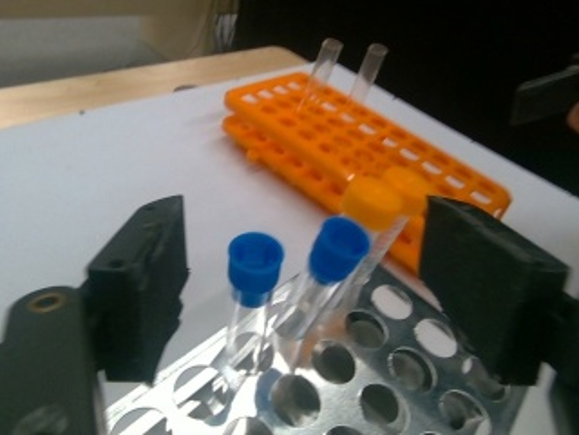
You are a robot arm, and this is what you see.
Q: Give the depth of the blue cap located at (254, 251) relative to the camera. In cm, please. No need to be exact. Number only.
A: 12
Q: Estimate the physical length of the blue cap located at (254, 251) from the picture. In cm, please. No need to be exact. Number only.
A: 2
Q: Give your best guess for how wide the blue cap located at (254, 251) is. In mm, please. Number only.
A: 14
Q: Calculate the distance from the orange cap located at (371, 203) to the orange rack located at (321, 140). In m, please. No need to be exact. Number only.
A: 0.20
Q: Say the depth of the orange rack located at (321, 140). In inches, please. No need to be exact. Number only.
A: 13
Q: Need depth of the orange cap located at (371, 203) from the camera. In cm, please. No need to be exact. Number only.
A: 14
